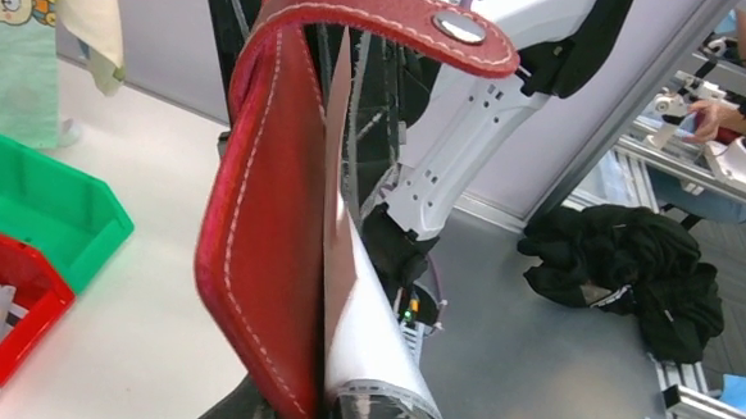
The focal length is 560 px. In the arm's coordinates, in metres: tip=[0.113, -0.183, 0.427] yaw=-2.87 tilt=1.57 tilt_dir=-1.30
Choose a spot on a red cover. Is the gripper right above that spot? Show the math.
Red cover: at (271, 227)
Spot straight below the gripper: (309, 348)
Gap right in the picture ≈ -0.022 m
Gap up in the picture ≈ -0.015 m (measured in the arm's xy plane; from this camera angle, the point appears above the landing spot)
Picture right, in the arm's axes = (cos(yaw), sin(yaw)) = (cos(-2.87), sin(-2.87)) = (-0.963, -0.268)
Picture up, in the arm's axes = (-sin(yaw), cos(yaw)) = (0.268, -0.963)
Move = gap right × picture right + gap up × picture up = -0.022 × (-0.963, -0.268) + (-0.015) × (0.268, -0.963) = (0.017, 0.020) m
Goal = tip + move = (0.113, -0.183) + (0.017, 0.020) = (0.130, -0.163) m
Distance to move = √(0.017² + 0.020²) = 0.026 m
Lined up (within 0.02 m)? 0.026 ≥ 0.02, so no
